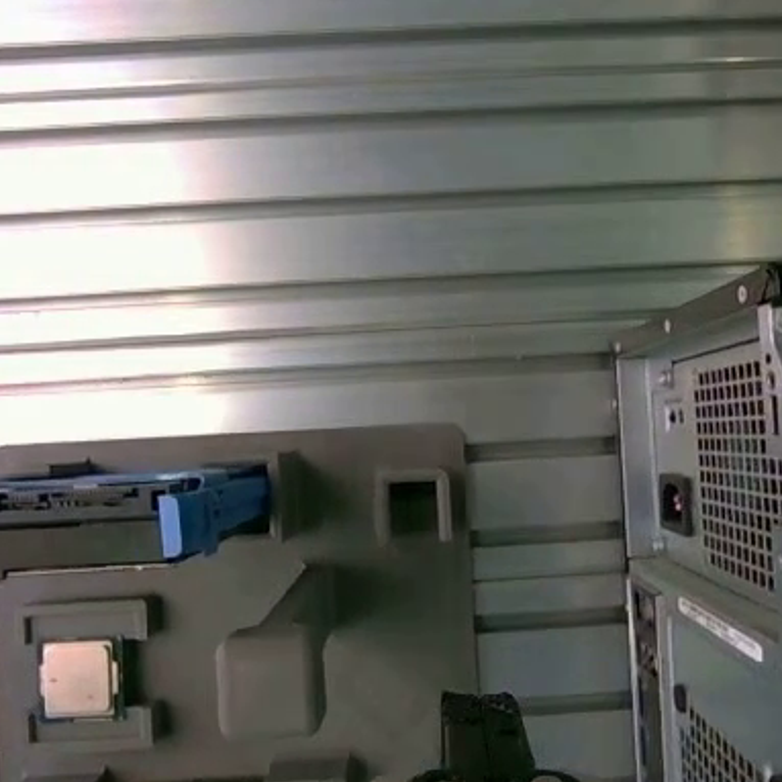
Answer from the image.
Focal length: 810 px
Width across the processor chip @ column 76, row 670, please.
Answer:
Maybe 3.4 centimeters.
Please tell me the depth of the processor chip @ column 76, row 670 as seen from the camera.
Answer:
It's about 34.7 centimeters away.
